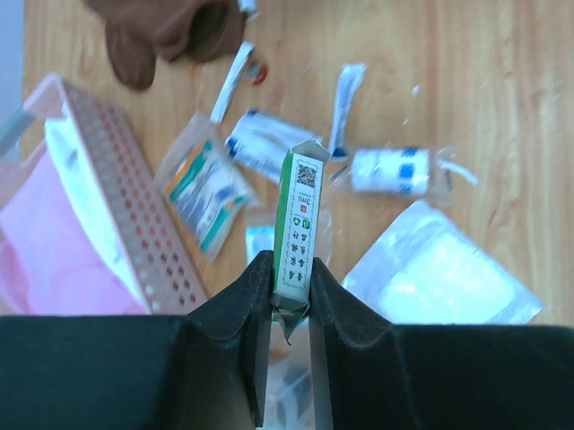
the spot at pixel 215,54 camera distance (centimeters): 35.5
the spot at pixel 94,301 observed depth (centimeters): 31.0
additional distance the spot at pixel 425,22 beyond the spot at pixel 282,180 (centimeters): 14.4
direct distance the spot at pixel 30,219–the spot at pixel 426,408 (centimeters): 43.9
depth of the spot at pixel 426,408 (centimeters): 2.9
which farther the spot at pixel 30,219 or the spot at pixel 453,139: spot at pixel 30,219
